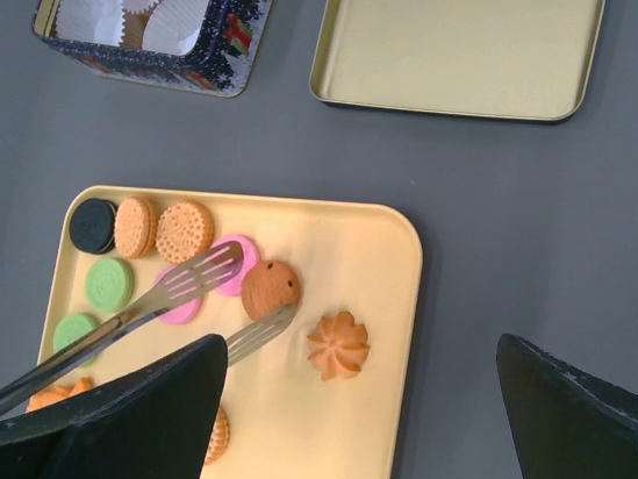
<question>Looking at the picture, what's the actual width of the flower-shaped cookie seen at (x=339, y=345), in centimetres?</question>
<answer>That'd be about 3.9 centimetres.</answer>
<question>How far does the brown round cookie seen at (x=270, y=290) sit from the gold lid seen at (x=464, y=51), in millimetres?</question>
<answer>Somewhere around 199 millimetres.</answer>
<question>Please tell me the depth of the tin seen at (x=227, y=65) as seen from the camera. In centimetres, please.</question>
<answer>It's 32.4 centimetres away.</answer>
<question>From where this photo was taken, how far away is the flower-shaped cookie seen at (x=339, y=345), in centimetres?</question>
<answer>Maybe 28.7 centimetres.</answer>
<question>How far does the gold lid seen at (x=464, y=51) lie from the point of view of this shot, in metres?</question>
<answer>I'd say 0.290 metres.</answer>
